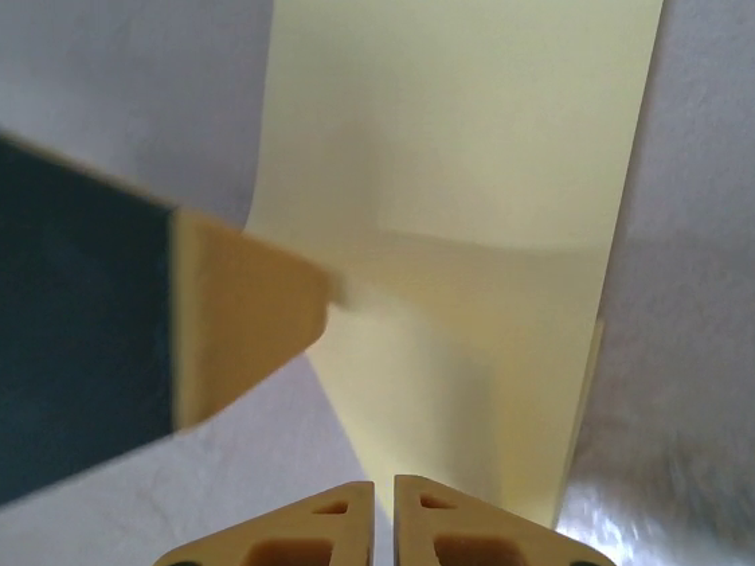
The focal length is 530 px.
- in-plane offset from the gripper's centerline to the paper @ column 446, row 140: Right: 1.3 cm / up: 5.3 cm
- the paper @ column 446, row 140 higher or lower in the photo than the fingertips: Higher
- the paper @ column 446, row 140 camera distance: 12.0 cm
